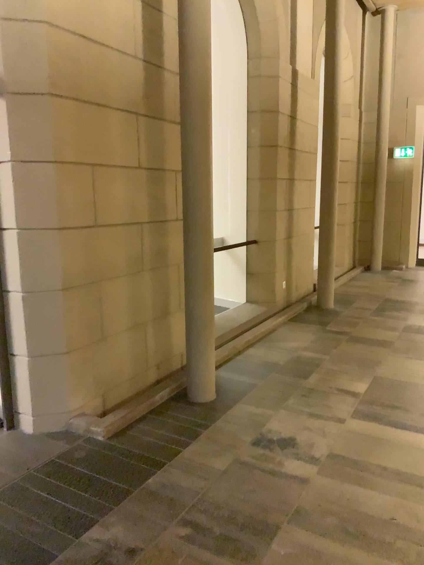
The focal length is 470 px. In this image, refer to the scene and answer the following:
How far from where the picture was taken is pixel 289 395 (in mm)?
3559

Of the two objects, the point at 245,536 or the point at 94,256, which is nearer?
the point at 245,536

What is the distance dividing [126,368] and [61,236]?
3.87 ft

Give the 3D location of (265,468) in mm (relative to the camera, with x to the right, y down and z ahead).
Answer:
(299, 1065, 2619)

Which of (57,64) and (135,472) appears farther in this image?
(57,64)

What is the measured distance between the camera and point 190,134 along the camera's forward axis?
10.3 feet

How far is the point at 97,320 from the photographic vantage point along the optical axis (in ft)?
10.7

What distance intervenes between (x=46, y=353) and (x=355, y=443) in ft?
6.56

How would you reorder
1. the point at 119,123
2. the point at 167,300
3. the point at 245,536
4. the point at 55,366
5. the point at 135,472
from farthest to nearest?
the point at 167,300, the point at 119,123, the point at 55,366, the point at 135,472, the point at 245,536

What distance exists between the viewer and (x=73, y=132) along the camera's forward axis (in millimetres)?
2941

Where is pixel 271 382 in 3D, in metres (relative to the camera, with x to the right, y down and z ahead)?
(0.49, 0.85, 3.81)

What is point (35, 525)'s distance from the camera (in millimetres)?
2156

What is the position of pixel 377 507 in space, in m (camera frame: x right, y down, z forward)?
(0.81, 1.13, 2.30)

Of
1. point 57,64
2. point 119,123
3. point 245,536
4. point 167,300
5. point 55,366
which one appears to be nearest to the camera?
point 245,536

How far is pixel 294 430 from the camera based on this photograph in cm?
303

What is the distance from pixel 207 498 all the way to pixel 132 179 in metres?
2.21

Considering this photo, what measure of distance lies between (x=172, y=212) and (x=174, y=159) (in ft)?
1.35

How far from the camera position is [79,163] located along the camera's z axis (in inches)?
119

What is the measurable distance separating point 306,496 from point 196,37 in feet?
9.09

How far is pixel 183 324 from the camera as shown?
351cm

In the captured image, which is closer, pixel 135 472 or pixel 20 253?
pixel 135 472

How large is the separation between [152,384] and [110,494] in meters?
1.43

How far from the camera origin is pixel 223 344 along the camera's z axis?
4527 millimetres
